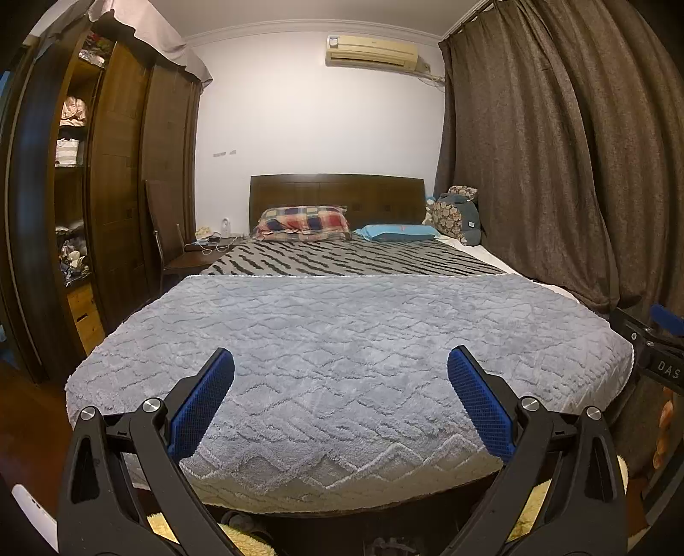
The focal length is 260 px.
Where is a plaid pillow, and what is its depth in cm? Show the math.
Pixel: (302, 220)
Edge pixels: (257, 224), (348, 224)
Size in the image = 348 - 257 = 91 px
Actual size: about 64.0 cm
Distance = focal length * actual size / size in the image = 260 * 64.0 / 91 = 182.9 cm
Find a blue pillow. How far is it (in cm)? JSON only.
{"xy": [398, 233], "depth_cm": 180.3}
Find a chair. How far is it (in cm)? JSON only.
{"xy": [171, 244], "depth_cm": 154.0}
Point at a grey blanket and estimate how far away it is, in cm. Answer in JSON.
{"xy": [342, 342], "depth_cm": 54.9}
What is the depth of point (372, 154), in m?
2.102
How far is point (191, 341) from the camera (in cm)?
50.2
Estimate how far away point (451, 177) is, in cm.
212.2
